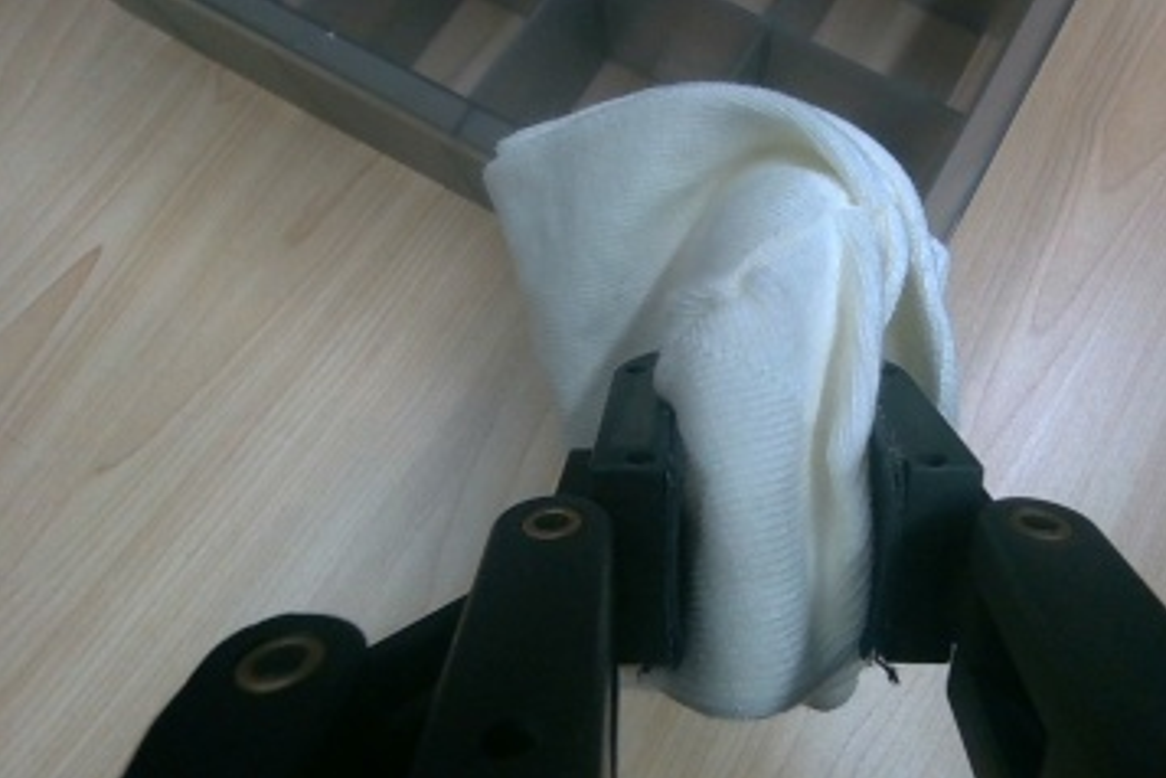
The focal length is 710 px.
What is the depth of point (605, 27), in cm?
23.1
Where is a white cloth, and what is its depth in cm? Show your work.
Pixel: (720, 240)
Endpoints: (670, 89), (858, 653)
Size in the image = √((858 − 670)² + (653 − 89)²) = 595 px
Real size ≈ 7.8 cm
Distance = focal length × real size ÷ size in the image = 710 × 7.8 ÷ 595 = 9.3 cm
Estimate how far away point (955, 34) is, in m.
0.24
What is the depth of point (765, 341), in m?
0.08
